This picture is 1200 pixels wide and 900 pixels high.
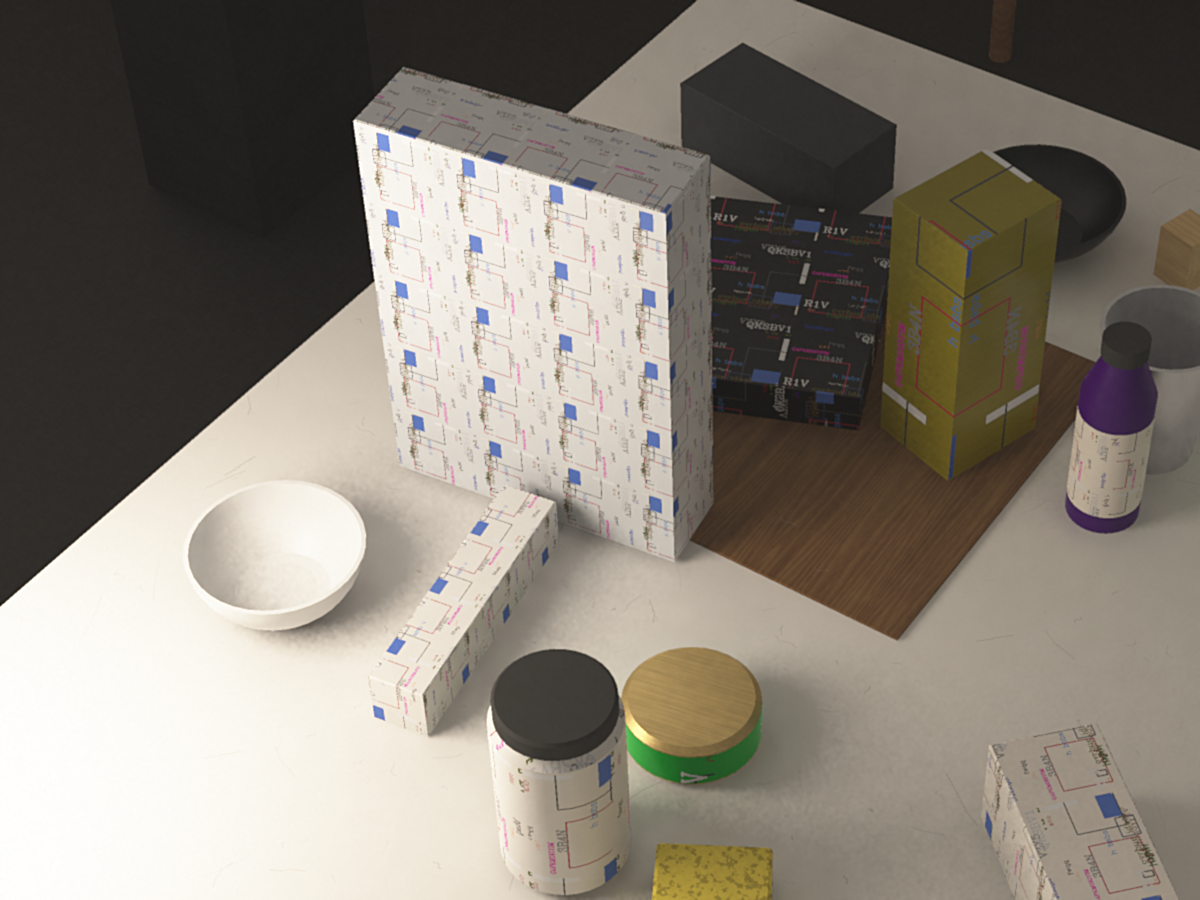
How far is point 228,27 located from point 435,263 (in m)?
1.351

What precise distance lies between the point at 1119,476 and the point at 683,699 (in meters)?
0.324

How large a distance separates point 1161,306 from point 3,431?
1.554m

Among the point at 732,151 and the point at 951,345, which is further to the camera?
the point at 732,151

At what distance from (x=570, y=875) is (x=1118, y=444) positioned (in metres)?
0.447

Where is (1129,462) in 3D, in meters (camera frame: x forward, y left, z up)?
(1.597, -0.335, -0.008)

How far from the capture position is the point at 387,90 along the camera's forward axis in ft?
4.983

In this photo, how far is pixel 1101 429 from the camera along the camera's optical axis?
1.579m

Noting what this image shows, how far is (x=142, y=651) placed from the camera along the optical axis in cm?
160.1

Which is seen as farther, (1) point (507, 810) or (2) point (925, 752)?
(2) point (925, 752)

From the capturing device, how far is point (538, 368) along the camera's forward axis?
1.570m

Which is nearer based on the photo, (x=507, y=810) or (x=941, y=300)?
(x=507, y=810)

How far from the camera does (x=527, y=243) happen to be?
1499 mm

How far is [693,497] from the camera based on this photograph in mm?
1628

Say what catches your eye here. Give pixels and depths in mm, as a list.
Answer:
- jar (560, 771): 1370 mm
- can (692, 715): 1503 mm

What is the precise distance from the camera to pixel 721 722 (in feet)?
4.915

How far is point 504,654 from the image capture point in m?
1.588

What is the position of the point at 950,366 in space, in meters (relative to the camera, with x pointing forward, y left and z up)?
(1.609, -0.224, 0.053)
